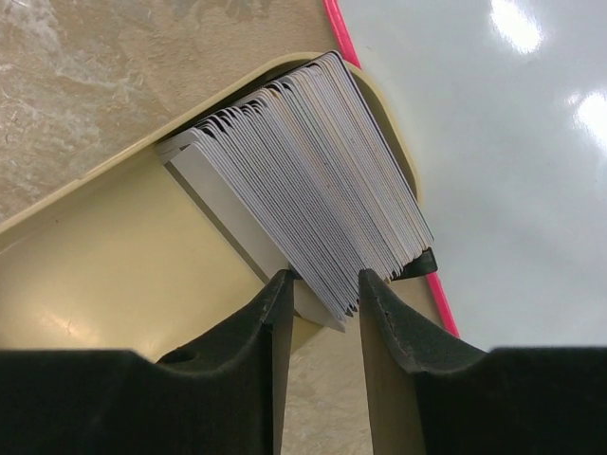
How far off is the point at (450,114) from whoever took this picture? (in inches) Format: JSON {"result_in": 7.0}
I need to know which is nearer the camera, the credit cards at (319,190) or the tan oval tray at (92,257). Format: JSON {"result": "credit cards"}
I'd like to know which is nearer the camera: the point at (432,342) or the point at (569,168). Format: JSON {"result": "point at (432,342)"}
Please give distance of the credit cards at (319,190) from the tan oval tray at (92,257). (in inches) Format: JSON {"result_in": 3.8}
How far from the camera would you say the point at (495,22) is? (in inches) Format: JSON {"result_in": 6.2}
